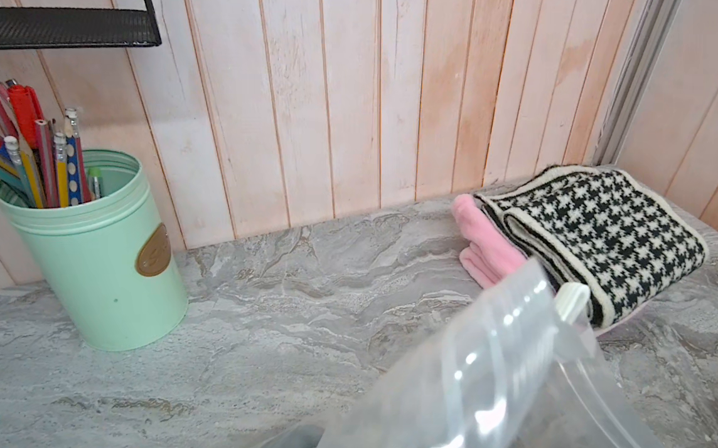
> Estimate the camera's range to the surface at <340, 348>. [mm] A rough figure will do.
Looks like 430 mm.
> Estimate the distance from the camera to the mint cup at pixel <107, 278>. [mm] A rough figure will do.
The camera is 391 mm from the mint cup at pixel <107, 278>.
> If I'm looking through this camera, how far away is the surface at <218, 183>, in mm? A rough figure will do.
557 mm or so.
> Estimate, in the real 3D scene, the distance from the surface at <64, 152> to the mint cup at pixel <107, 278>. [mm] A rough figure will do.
It's about 103 mm.
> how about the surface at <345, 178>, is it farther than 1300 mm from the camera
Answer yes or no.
no
